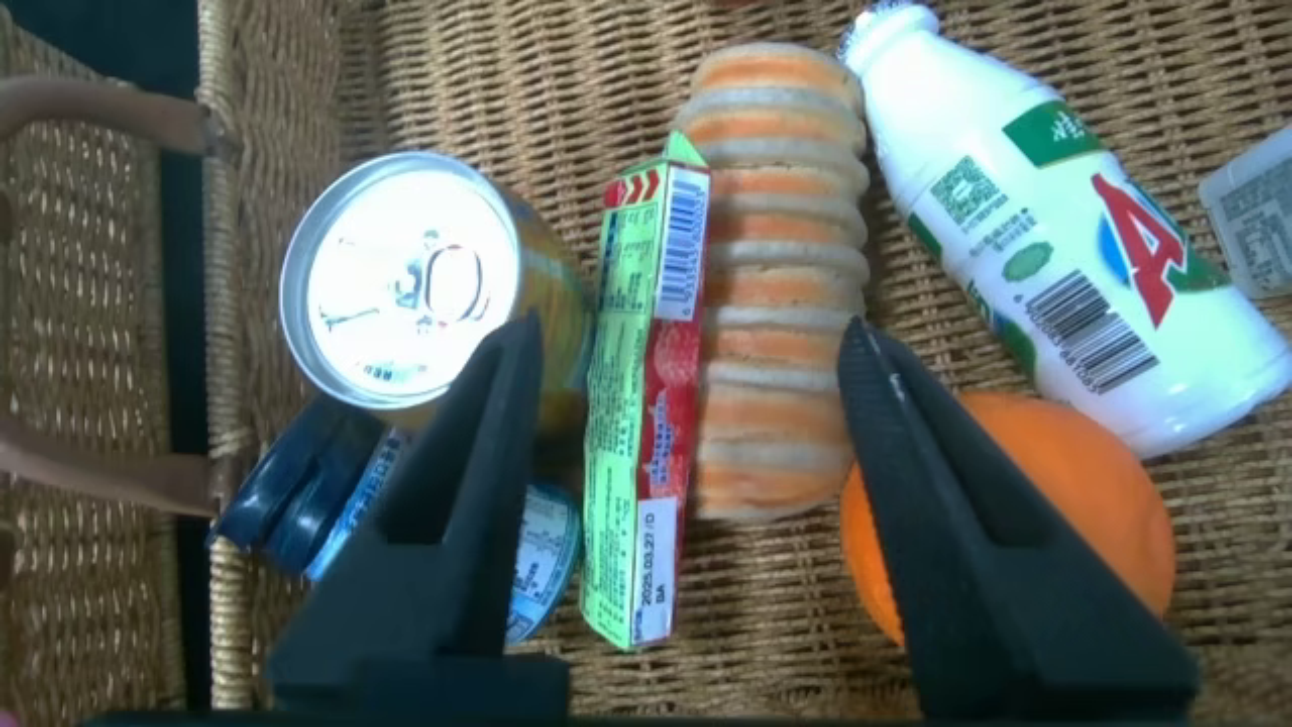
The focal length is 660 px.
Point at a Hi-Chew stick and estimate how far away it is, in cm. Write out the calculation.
Position in the image: (647, 384)
Opposite edges: (629, 647), (655, 159)
Size in pixels = sqrt((655 - 629)**2 + (647 - 159)**2) = 489 px
Real size ~ 12.9 cm
Depth = focal length * real size / size in pixels = 660 * 12.9 / 489 = 17.4 cm
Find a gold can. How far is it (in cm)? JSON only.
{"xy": [404, 273], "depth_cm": 14.9}
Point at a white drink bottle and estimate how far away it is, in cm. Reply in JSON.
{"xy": [1068, 223], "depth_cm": 16.5}
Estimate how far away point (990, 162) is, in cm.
17.4
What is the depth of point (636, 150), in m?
0.241
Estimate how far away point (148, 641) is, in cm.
23.1
